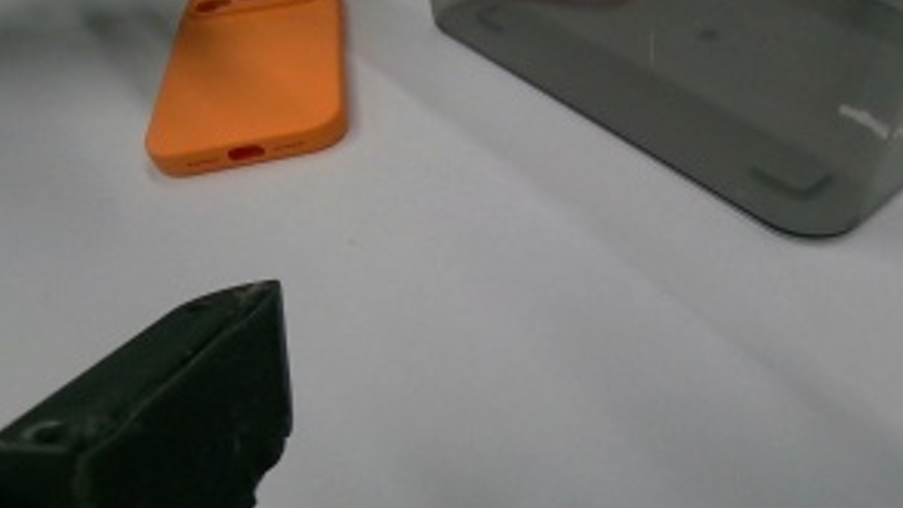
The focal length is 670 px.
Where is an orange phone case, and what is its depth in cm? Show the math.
Location: (251, 90)
Endpoints: (164, 81), (341, 55)
Span in pixels = √((341 − 164)² + (81 − 55)²) = 179 px
True span ≈ 7.5 cm
Depth = focal length × true span / span in pixels = 670 × 7.5 / 179 = 28.1 cm
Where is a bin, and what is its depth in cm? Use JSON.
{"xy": [787, 29], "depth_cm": 17.7}
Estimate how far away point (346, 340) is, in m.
0.196
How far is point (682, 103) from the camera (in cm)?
22.0
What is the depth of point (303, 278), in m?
0.214
